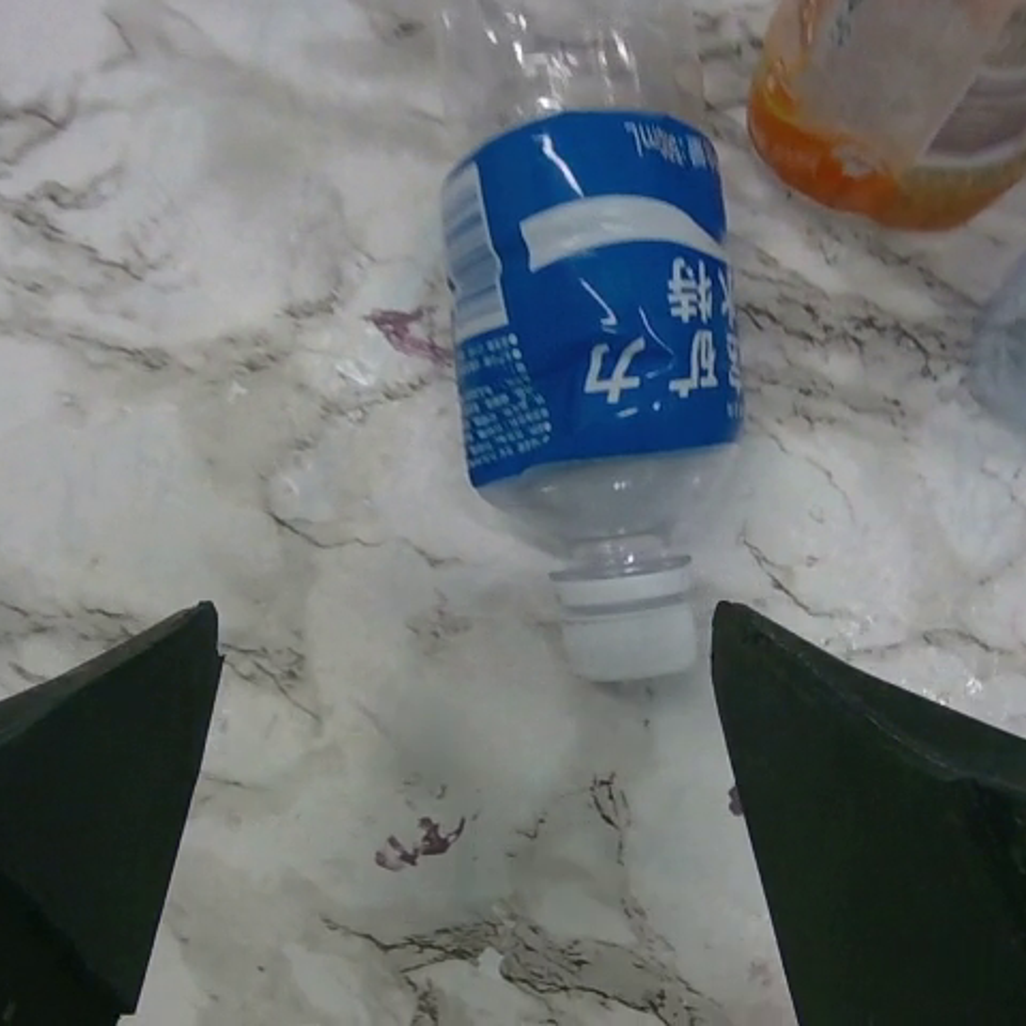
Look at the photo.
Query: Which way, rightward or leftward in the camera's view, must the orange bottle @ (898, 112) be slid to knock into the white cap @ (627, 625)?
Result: Leftward.
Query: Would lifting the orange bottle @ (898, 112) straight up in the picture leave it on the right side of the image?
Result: Yes.
